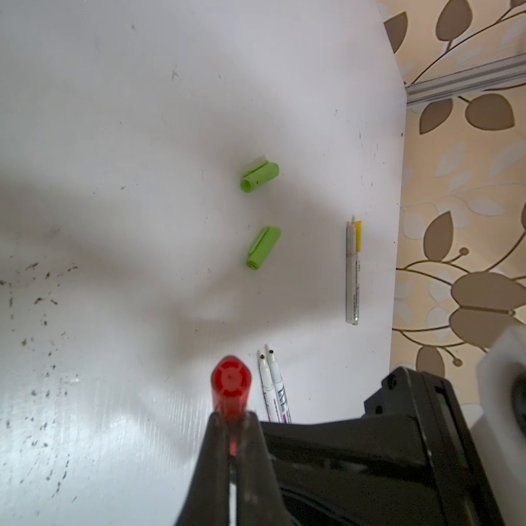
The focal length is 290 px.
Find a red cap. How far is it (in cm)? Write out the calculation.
Location: (230, 377)
Edges: (211, 389), (249, 389)
Size in pixels = 249 − 211 = 38 px
Actual size ≈ 1.2 cm
Distance from the camera = focal length × actual size ÷ size in pixels = 290 × 1.2 ÷ 38 = 9.2 cm
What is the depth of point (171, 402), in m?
0.18
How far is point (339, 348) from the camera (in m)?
0.40
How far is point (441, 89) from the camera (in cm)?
66.3
